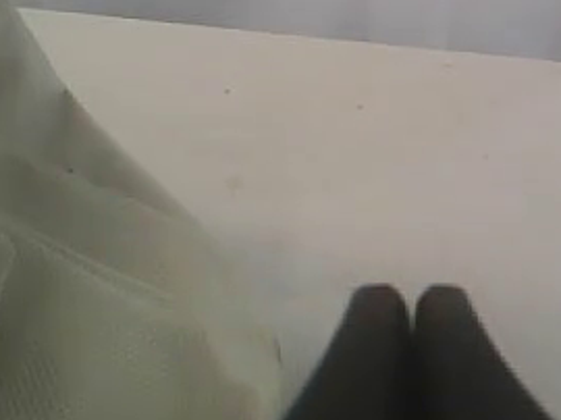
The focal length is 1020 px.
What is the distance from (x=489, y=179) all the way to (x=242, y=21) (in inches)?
11.49

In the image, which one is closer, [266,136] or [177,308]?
[177,308]

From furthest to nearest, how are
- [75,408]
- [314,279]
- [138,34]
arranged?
1. [138,34]
2. [314,279]
3. [75,408]

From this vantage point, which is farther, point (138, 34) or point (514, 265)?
point (138, 34)

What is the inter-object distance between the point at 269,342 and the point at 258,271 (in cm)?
7.5

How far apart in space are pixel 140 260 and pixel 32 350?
5.7 centimetres

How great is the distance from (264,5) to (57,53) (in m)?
0.177

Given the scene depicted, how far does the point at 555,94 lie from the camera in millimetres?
705

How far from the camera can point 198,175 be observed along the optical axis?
0.561m

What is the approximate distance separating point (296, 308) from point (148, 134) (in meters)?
0.182

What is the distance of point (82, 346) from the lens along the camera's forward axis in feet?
1.136

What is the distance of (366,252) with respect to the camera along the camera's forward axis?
0.508m

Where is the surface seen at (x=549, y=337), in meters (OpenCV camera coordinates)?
(0.121, 0.058, 0.458)

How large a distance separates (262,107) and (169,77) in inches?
2.78

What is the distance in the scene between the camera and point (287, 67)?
27.70 inches

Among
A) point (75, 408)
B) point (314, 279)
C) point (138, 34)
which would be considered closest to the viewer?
point (75, 408)

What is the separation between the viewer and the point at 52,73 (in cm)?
39.2

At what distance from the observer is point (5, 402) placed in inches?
12.83

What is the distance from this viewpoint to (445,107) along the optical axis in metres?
0.667

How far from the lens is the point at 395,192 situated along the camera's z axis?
0.562m

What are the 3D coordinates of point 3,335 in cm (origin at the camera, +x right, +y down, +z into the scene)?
(-8.4, 3.8, 33.2)

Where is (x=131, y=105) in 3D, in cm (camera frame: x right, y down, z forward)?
(-9.0, -6.4, 63.0)

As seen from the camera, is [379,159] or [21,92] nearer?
[21,92]
